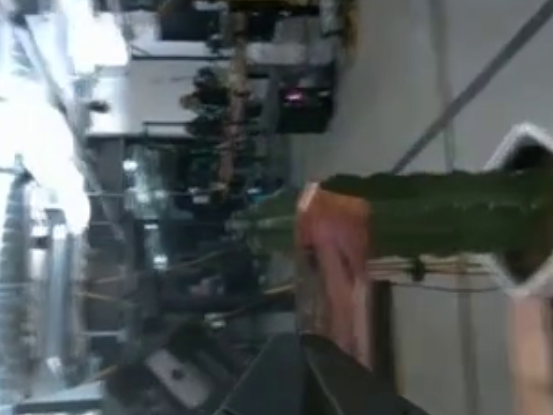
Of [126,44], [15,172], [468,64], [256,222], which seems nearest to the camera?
[256,222]

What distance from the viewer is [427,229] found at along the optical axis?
46.7cm

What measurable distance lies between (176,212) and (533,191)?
17.941ft

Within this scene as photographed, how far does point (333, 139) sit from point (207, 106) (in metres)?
1.27

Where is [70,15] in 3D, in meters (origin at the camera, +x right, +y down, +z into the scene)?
(-1.801, -1.658, 5.190)

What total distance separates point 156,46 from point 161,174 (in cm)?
117.4

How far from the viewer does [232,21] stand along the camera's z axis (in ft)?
17.13

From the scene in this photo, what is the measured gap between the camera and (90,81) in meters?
5.44

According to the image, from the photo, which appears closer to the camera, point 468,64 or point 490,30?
point 490,30

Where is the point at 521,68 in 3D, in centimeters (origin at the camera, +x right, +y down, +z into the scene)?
(93.5, -52.6, 237.1)

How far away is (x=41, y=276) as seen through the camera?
510.7 cm

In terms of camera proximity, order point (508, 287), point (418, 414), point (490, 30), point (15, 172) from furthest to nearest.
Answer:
1. point (15, 172)
2. point (490, 30)
3. point (508, 287)
4. point (418, 414)

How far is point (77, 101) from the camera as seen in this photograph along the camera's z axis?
5.40 metres

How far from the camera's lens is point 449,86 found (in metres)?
3.03

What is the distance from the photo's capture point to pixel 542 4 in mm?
2235

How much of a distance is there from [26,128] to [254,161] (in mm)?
2177

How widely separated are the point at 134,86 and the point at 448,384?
13.133 ft

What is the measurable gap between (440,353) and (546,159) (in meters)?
2.59

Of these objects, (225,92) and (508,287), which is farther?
(225,92)

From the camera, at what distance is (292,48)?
5.59 m

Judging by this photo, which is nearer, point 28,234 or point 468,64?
point 468,64

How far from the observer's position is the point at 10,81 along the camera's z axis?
4760 mm

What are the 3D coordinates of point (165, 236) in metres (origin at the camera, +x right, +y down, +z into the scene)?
(-1.099, 0.294, 5.751)
